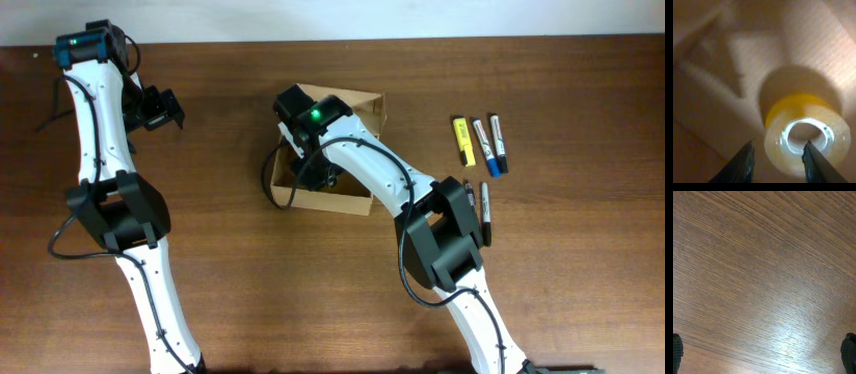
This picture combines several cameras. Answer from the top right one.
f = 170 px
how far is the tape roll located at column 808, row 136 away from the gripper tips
Around 1.5 in, I'd say.

